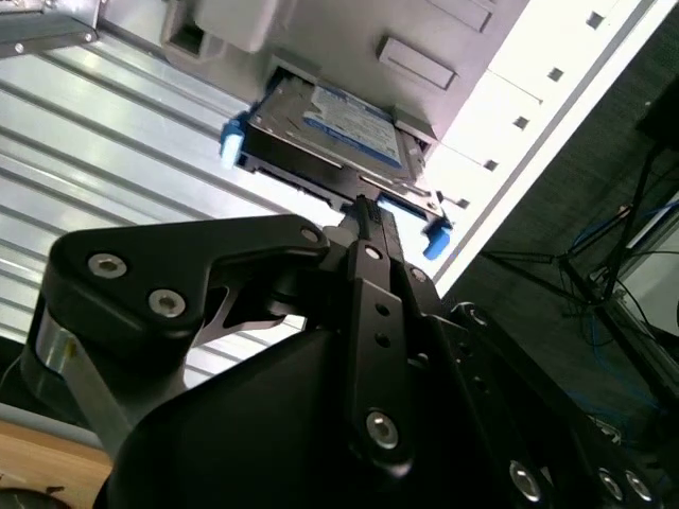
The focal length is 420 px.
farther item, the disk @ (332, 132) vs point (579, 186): Point (579, 186).
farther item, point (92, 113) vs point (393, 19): Point (92, 113).
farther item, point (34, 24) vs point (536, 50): Point (536, 50).
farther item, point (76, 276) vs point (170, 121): Point (170, 121).
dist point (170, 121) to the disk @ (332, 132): 18 centimetres.
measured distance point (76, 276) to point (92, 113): 33 centimetres.
